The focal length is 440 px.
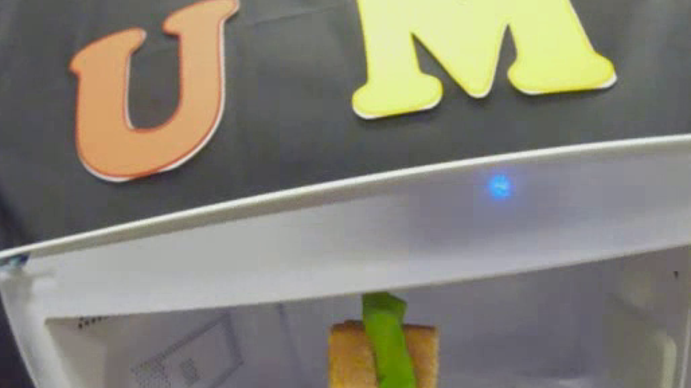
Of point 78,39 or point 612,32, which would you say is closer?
point 612,32

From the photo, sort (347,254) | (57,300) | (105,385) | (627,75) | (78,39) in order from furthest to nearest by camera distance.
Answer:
(78,39)
(627,75)
(105,385)
(57,300)
(347,254)

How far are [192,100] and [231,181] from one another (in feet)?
0.453

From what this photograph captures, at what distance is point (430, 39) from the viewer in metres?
0.489

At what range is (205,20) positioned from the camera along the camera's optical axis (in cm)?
53.1

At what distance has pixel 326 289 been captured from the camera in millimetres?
112

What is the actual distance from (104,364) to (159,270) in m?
0.099

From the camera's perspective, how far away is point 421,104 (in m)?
0.488

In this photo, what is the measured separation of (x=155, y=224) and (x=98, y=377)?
0.362ft

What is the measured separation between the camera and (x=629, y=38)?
0.442 m

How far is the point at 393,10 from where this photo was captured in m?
0.499

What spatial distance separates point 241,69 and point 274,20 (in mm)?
87

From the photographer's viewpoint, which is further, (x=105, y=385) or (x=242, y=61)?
(x=242, y=61)

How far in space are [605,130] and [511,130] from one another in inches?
4.77

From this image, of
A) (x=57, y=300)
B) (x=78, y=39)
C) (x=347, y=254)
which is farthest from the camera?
(x=78, y=39)

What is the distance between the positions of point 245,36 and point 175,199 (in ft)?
0.852

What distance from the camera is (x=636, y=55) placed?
44.0 cm

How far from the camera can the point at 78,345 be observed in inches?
6.06

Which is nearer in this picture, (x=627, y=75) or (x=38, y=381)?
(x=38, y=381)

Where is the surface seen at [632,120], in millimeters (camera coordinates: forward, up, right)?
(438, 117, 349)

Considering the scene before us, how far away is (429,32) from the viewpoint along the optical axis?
0.490m

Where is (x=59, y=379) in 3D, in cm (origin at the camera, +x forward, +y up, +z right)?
(13.6, -8.3, -12.4)

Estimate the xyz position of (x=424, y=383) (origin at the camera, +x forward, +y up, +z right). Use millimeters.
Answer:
(113, -63, 23)
